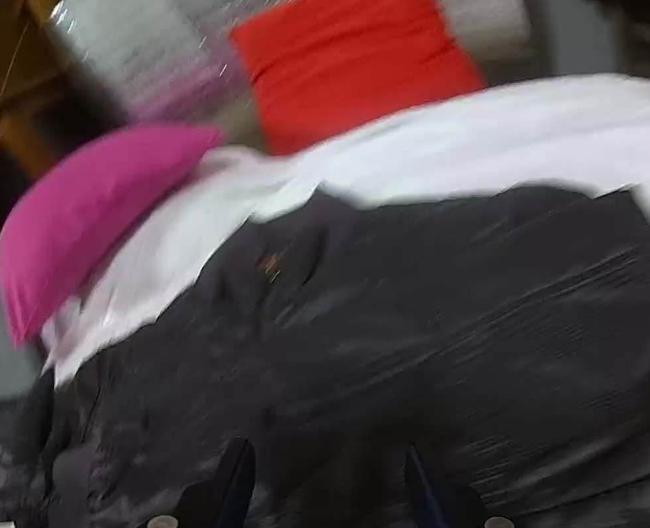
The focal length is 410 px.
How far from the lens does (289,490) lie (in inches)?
6.68

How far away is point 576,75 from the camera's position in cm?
74.4

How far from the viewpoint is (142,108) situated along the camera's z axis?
88.0 cm

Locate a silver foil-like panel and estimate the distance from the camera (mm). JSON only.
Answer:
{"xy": [200, 8], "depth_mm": 733}

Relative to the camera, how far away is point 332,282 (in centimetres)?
28.8

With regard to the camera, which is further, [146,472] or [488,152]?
[488,152]

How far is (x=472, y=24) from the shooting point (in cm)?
70.2

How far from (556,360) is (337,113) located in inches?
22.32

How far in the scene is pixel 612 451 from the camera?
0.117 meters

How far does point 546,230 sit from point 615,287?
0.187 feet

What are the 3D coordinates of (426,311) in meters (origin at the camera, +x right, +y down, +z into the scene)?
(0.058, 0.026, 0.226)

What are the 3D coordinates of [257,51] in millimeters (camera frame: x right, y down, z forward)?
(-131, -435, 734)

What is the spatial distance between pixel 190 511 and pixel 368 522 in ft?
0.327

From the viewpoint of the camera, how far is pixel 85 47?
0.756m

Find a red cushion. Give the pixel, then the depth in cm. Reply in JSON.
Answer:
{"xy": [352, 48], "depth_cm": 64.7}

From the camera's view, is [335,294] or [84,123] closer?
[335,294]

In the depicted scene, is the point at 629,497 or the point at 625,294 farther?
the point at 625,294

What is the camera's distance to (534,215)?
22.7 centimetres

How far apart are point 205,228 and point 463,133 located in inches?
13.54
